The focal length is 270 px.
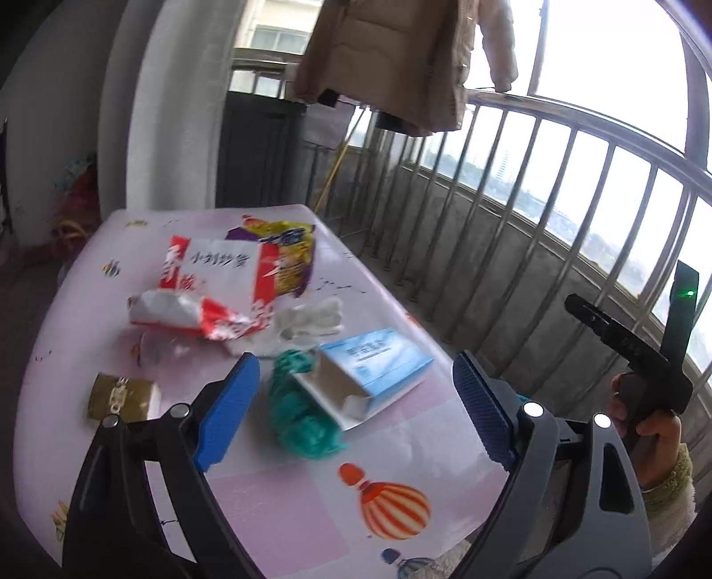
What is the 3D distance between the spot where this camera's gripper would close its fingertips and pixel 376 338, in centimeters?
17.1

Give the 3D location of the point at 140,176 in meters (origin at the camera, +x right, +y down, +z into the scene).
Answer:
(-0.676, -0.336, 0.602)

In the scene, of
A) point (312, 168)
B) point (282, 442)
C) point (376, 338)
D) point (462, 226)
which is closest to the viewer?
point (282, 442)

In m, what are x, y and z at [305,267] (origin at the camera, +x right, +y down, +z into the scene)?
(-0.078, -0.025, 0.403)

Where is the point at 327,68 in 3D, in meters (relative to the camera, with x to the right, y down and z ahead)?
(-0.093, -0.678, 0.660)

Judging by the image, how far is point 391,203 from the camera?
61.31 inches

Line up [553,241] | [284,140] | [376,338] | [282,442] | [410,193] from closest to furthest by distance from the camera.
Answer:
1. [282,442]
2. [376,338]
3. [553,241]
4. [284,140]
5. [410,193]

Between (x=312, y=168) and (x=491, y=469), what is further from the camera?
(x=312, y=168)

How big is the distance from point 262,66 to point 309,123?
458 mm

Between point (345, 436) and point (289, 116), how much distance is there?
3.434 ft

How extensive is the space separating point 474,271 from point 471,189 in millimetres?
352

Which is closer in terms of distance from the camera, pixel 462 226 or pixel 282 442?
pixel 282 442

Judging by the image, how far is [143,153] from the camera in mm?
575

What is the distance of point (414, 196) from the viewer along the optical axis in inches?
54.23

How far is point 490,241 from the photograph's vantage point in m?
0.966

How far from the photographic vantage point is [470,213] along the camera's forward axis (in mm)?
1036

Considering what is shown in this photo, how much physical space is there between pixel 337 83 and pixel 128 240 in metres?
0.725

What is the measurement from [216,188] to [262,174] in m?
0.194

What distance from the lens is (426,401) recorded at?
11.67 inches

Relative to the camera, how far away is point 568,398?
2.314 feet

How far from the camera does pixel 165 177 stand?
69.5cm

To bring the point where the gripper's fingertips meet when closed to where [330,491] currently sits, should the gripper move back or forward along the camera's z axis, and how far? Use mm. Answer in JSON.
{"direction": "forward", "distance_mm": 58}

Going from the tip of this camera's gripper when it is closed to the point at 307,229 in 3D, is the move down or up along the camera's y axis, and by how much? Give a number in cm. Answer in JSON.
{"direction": "up", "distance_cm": 13.4}

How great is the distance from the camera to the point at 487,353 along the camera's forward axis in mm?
1026

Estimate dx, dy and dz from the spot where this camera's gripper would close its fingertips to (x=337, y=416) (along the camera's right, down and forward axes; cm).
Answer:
(-1.6, 7.2, 7.1)

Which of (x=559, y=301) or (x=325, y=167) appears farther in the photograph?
(x=325, y=167)

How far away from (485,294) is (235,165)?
44.11 inches
